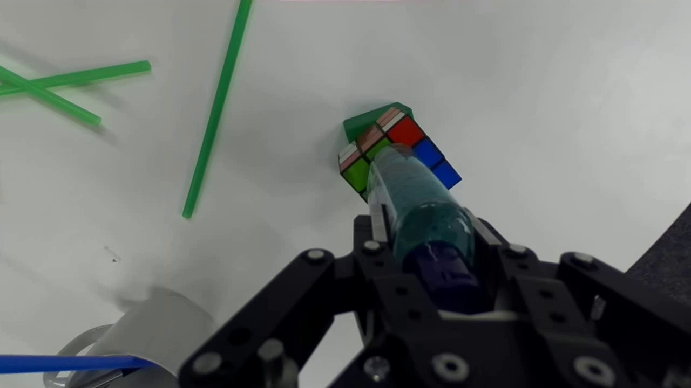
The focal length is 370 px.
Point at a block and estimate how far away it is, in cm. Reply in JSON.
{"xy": [425, 150], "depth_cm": 21.6}
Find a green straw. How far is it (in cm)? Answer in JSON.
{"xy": [192, 197], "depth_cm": 33.2}
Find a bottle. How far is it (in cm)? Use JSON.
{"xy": [430, 222], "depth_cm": 14.2}
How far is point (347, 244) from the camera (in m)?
0.35
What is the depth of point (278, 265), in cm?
35.7
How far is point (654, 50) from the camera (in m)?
0.30
